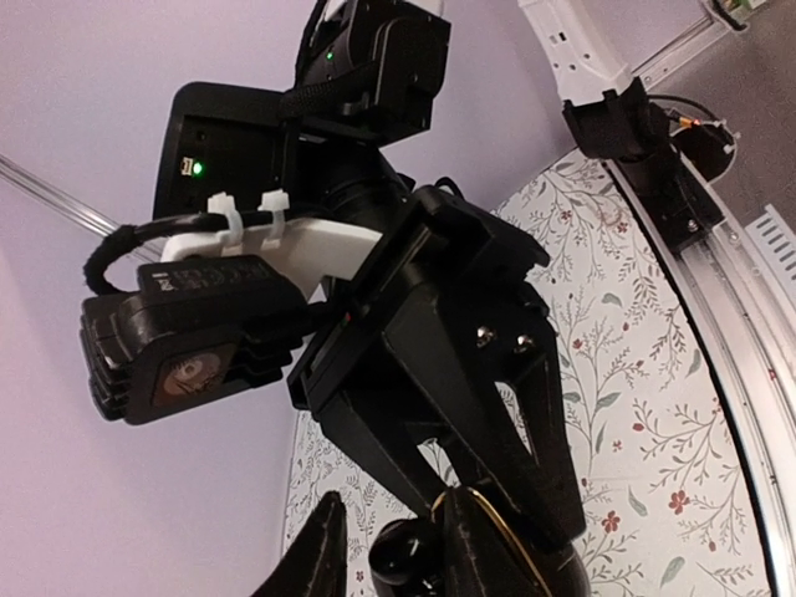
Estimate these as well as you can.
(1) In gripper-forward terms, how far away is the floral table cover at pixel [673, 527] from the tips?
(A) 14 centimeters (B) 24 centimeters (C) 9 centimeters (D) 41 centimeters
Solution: C
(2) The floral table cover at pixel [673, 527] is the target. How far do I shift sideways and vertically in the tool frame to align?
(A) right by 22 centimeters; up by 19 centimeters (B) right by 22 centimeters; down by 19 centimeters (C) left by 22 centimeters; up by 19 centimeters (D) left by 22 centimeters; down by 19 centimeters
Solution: B
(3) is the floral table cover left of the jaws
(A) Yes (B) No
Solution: B
